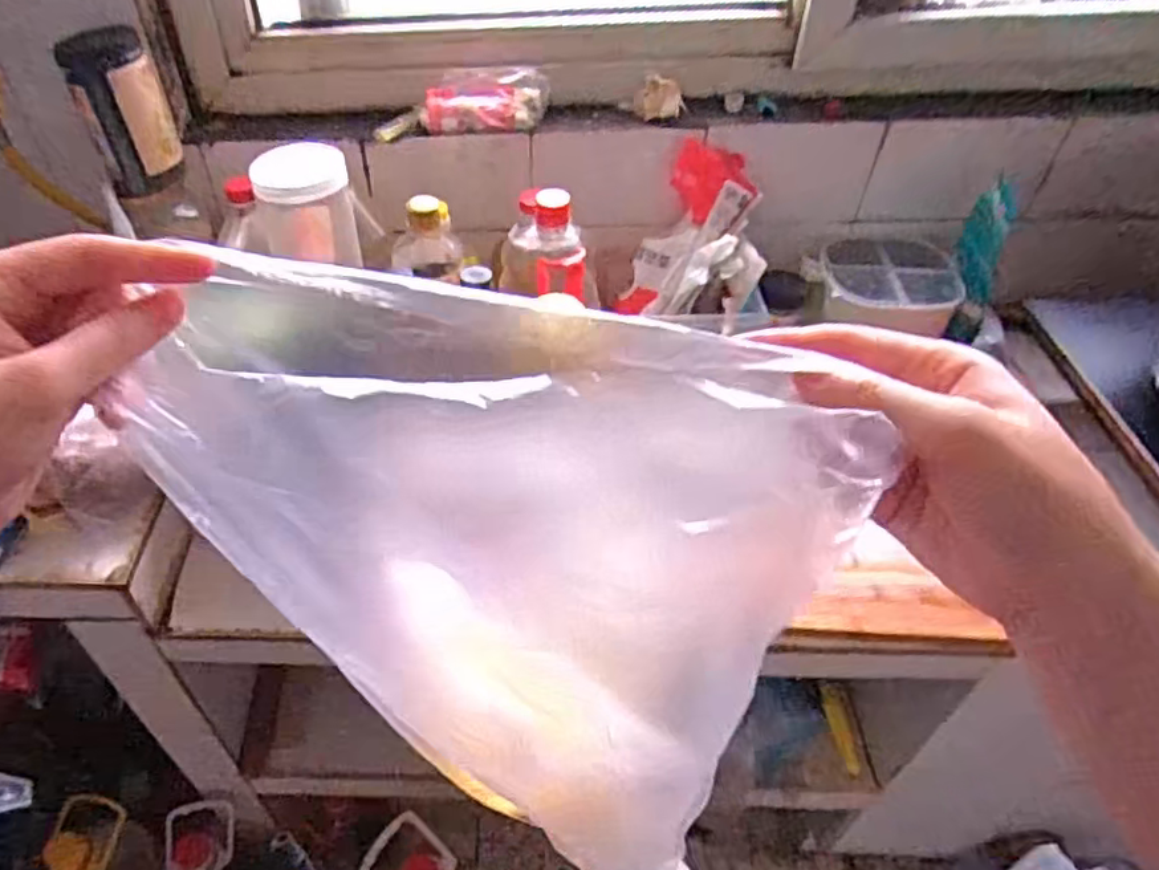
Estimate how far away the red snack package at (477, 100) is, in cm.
90.2
